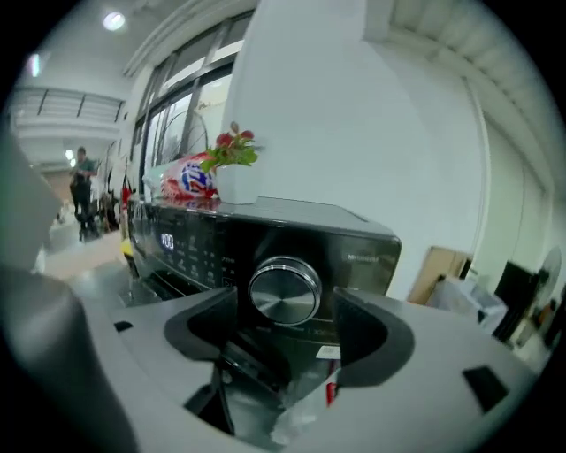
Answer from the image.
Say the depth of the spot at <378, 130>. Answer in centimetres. 64.5 cm
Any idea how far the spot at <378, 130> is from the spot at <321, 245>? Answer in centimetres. 100.9 cm
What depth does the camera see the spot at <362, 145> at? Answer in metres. 0.700 m
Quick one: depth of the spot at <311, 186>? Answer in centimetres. 84.3 cm
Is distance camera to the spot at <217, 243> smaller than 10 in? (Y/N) Y
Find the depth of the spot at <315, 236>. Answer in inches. 4.4 in
